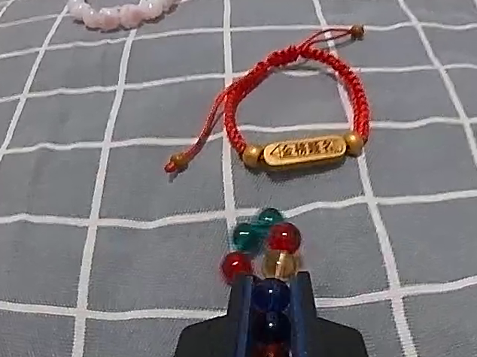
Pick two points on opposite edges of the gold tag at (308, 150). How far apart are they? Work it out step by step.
Real size: about 3.0 cm
Edge pixels: (261, 156), (346, 146)
Apparent size = sqrt((346 - 261)^2 + (156 - 146)^2) = 86 px
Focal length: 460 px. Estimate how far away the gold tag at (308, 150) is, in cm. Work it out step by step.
Depth = focal length * real size / apparent size = 460 * 3.0 / 86 = 16.0 cm
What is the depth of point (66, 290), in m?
0.132
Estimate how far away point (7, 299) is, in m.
0.127
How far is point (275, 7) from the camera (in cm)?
23.9
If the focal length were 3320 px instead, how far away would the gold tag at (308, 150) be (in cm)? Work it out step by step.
Depth = focal length * real size / apparent size = 3320 * 3.0 / 86 = 115.8 cm
